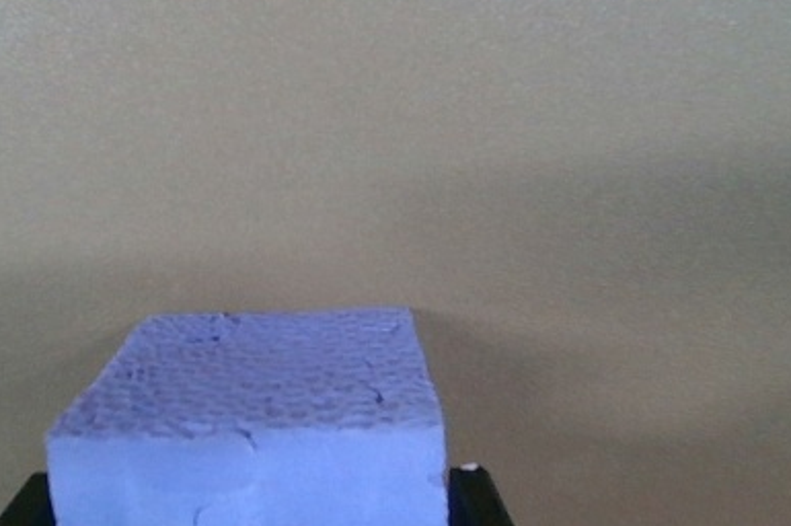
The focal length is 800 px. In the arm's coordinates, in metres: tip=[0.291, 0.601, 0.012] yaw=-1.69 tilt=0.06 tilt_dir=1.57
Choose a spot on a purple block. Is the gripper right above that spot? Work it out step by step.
Purple block: pixel (249, 465)
Going straight down, the gripper lands at: (262, 491)
Gap right in the picture ≈ 0.003 m
Gap up in the picture ≈ 0.026 m
Picture right, in the arm's axes = (cos(yaw), sin(yaw)) = (cos(-1.69), sin(-1.69)) = (-0.119, -0.993)
Picture up, in the arm's axes = (-sin(yaw), cos(yaw)) = (0.993, -0.119)
Move = gap right · picture right + gap up · picture up = 0.003 · (-0.119, -0.993) + 0.026 · (0.993, -0.119) = (0.025, -0.006) m
Target = tip + move = (0.291, 0.601) + (0.025, -0.006) = (0.316, 0.595) m
Length of the move = √(0.025² + (-0.006)²) = 0.026 m
Lined up (within 0.02 m)? 0.026 ≥ 0.02, so no
